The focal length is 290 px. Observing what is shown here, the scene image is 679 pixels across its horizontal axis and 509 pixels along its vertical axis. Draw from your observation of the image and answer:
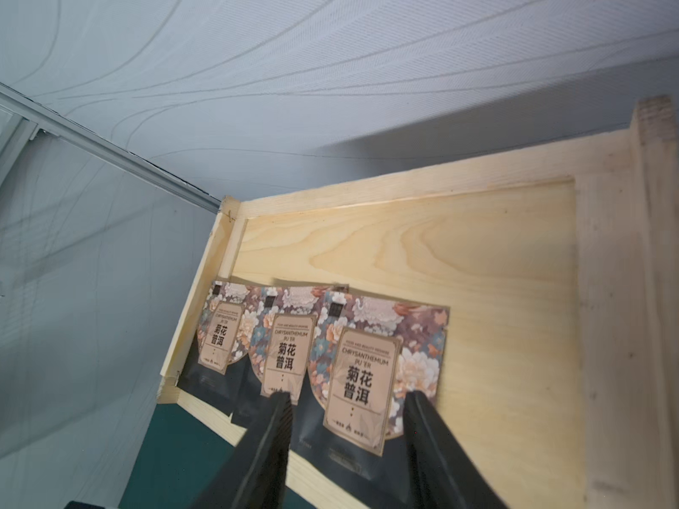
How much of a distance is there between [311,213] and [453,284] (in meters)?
0.12

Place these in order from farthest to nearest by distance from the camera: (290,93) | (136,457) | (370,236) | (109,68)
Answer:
(136,457), (109,68), (290,93), (370,236)

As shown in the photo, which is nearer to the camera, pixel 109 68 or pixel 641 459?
pixel 641 459

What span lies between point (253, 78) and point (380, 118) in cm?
14.9

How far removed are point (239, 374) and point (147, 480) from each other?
61.4 centimetres

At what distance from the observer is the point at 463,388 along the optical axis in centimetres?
13.1

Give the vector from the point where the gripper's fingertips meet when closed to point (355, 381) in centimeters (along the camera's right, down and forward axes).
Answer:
(1.0, 1.7, 6.4)

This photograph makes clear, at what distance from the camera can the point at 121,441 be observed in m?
0.65

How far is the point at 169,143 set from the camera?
52.2 cm

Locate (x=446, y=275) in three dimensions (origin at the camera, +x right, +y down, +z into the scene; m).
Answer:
(0.057, 0.010, 0.152)

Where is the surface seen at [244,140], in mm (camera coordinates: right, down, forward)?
(-148, -166, 440)

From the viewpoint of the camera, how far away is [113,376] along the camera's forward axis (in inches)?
25.02

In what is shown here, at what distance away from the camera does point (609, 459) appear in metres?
0.10

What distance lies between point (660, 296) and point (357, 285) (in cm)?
12.9

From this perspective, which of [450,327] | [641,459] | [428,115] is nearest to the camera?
[641,459]

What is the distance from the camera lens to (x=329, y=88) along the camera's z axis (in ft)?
0.98

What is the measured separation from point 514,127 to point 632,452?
0.881 feet

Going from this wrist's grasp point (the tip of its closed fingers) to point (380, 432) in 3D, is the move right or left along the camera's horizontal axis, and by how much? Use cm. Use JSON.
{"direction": "right", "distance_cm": 2.1}

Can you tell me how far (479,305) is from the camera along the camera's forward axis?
138 mm

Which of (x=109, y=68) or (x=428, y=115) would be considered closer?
(x=428, y=115)

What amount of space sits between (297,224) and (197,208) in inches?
24.53

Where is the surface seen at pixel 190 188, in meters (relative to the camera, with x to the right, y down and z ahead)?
(-0.374, -0.154, 0.709)

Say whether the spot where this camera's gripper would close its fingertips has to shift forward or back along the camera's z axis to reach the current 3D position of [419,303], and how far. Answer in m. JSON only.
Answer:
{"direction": "forward", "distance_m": 0.060}

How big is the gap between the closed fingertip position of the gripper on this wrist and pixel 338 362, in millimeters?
74

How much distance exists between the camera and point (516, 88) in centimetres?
24.4

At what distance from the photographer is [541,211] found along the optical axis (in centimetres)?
13.5

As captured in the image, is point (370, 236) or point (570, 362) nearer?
point (570, 362)
